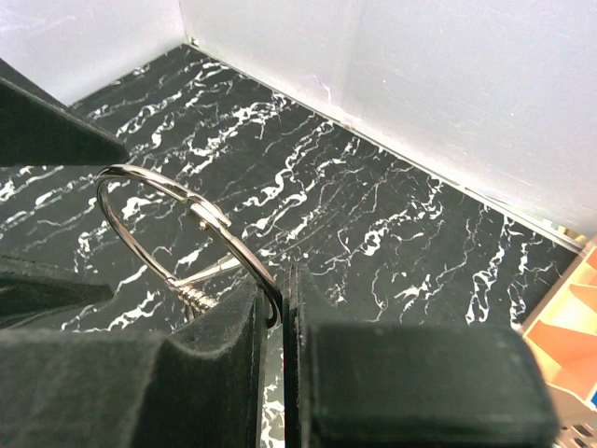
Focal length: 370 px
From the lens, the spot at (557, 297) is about 450 mm away.
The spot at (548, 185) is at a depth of 552 mm.
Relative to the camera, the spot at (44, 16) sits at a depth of 566 mm.
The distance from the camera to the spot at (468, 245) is 534 mm.
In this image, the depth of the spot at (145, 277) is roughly 469 mm.
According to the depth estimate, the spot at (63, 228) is 501 mm from the camera.
